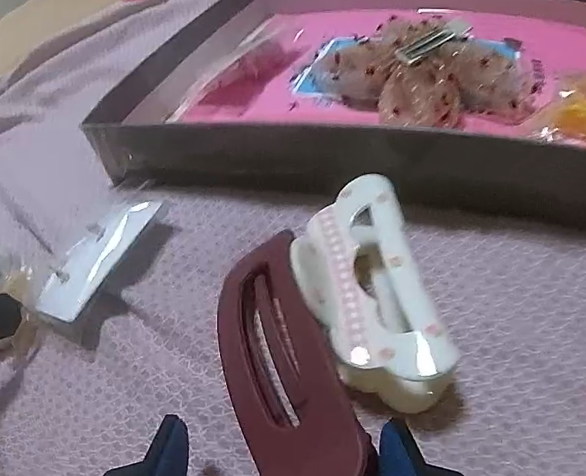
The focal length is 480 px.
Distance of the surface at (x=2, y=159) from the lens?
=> It's about 31.3 cm away.
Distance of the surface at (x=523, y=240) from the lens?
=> It's about 15.9 cm away.
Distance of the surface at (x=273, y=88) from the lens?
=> It's about 26.9 cm away.
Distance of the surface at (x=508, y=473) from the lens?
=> It's about 10.7 cm away.
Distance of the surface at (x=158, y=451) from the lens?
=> It's about 9.5 cm away.
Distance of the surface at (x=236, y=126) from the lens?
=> It's about 18.3 cm away.
